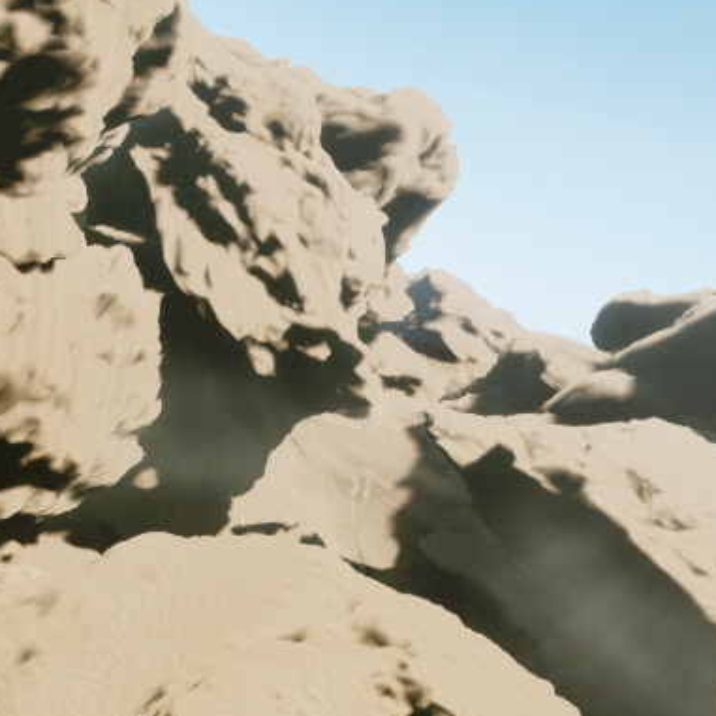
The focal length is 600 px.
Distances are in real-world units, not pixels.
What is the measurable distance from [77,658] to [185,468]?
25.3 meters

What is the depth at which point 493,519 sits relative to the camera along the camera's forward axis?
186ft

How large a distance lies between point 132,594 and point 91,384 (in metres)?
16.3

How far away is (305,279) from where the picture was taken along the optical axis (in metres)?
53.5

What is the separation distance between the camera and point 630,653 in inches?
1652

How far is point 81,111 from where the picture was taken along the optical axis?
3352cm

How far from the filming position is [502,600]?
54804mm

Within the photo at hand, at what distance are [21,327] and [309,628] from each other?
2039cm

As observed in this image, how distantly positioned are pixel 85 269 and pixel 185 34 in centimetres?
1851

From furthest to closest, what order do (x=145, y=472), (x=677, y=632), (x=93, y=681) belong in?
(x=145, y=472), (x=677, y=632), (x=93, y=681)

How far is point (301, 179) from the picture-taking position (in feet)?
196

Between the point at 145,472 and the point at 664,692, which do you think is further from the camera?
the point at 145,472

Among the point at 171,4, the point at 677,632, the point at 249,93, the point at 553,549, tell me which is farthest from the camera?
the point at 249,93

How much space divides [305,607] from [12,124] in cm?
2915

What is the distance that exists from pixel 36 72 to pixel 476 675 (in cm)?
3482

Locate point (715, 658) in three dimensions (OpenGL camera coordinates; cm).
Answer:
(2195, -1824, -3966)

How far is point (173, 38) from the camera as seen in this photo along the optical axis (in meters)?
40.4

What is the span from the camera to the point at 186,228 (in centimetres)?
5090

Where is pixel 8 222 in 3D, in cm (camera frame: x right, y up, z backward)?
(-1912, 748, -3194)

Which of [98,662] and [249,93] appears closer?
[98,662]

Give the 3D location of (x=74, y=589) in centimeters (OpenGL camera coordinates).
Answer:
(-1244, -992, -2739)

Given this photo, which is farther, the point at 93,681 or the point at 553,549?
the point at 553,549

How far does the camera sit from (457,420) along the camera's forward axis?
197ft
